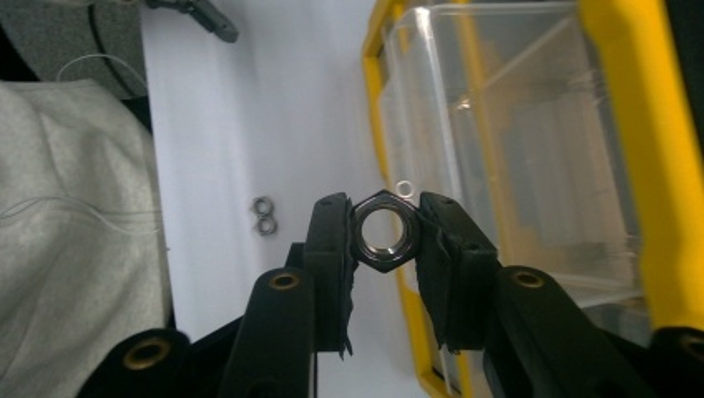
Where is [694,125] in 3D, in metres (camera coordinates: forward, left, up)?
(0.123, -0.118, 0.025)

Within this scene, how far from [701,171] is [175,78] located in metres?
0.436

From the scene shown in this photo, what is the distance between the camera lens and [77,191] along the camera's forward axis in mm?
346

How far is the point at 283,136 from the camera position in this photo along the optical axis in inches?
16.30

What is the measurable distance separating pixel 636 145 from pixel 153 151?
46.5cm

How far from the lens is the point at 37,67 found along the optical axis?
3.155ft

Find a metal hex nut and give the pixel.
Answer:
(382, 229)

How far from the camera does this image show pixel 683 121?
4.84 inches

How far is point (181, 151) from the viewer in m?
0.391

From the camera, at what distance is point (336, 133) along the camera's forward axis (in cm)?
42.7

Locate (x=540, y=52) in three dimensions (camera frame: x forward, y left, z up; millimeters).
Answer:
(174, -92, 71)

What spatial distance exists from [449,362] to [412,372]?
0.357ft

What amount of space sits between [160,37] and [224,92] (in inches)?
3.64

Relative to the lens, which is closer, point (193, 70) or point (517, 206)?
point (517, 206)

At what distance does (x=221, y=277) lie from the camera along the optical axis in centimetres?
38.3

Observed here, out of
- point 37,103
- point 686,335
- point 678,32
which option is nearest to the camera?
point 686,335

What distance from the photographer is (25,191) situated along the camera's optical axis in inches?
12.08

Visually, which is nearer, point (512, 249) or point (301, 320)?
point (301, 320)
